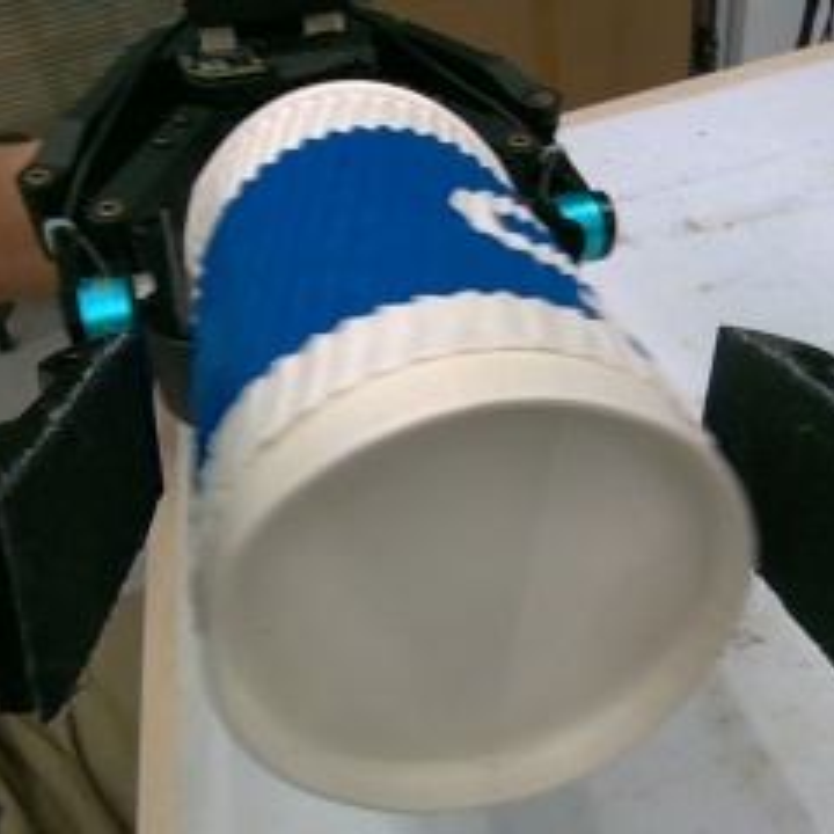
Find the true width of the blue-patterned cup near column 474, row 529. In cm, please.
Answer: The blue-patterned cup near column 474, row 529 is roughly 5.0 cm across.
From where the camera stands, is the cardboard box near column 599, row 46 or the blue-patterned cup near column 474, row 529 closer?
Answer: Weighing the cardboard box near column 599, row 46 against the blue-patterned cup near column 474, row 529 for camera distance, the nearer is the blue-patterned cup.
